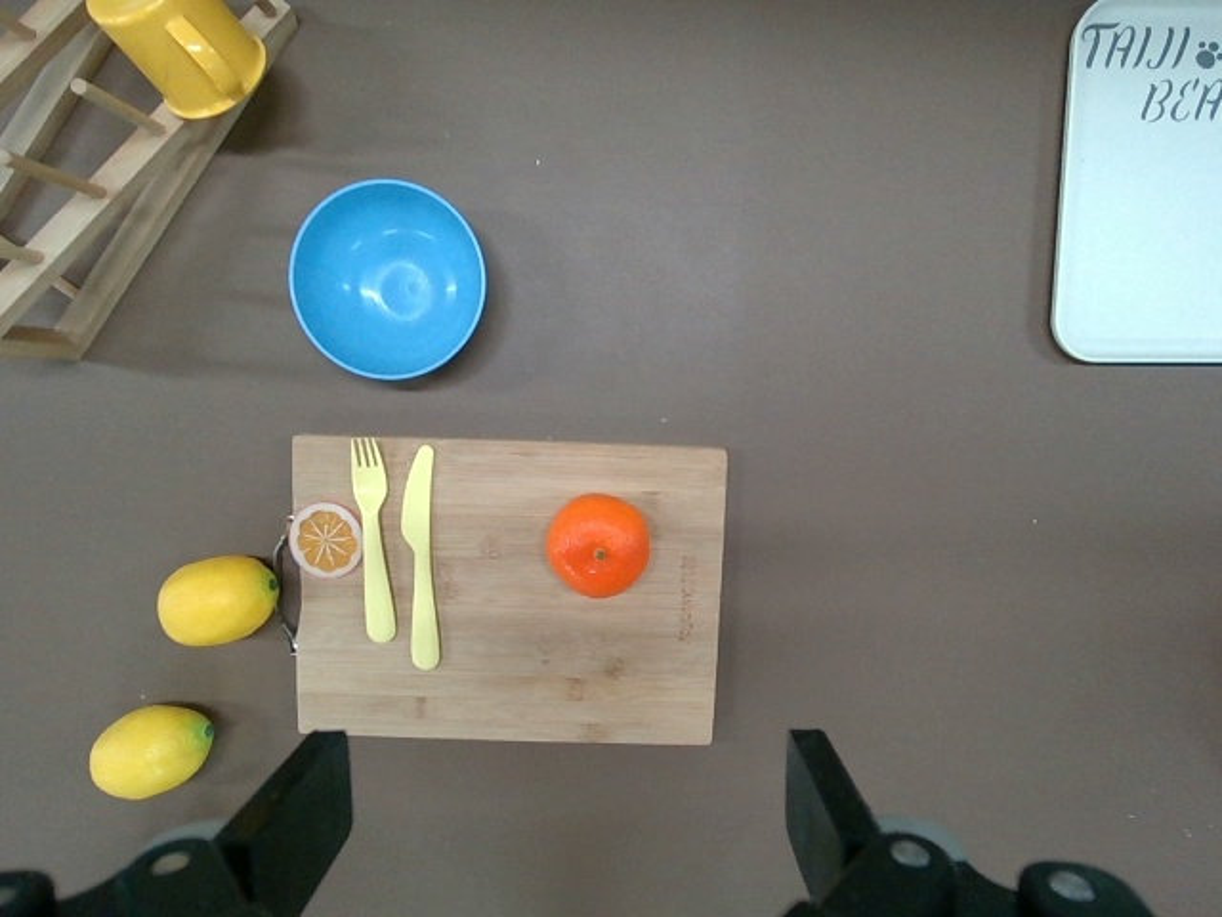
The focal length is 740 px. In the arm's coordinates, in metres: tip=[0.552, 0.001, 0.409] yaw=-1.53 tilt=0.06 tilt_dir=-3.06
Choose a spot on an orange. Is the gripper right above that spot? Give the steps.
Orange: at (600, 533)
Where the gripper would land: (602, 471)
Offset right in the picture: about 0.000 m
Offset up in the picture: about -0.035 m
Picture right, in the arm's axes = (cos(yaw), sin(yaw)) = (cos(-1.53), sin(-1.53)) = (0.041, -0.999)
Picture up, in the arm's axes = (-sin(yaw), cos(yaw)) = (0.999, 0.041)
Move = offset right * picture right + offset up * picture up = 0.000 * (0.041, -0.999) + (-0.035) * (0.999, 0.041) = (-0.035, -0.001) m
New position = tip + move = (0.552, 0.001) + (-0.035, -0.001) = (0.517, 0.000) m
Distance to move = sqrt((-0.035)^2 + (-0.001)^2) = 0.035 m
Lined up (within 0.02 m)? 0.035 >= 0.02, so no
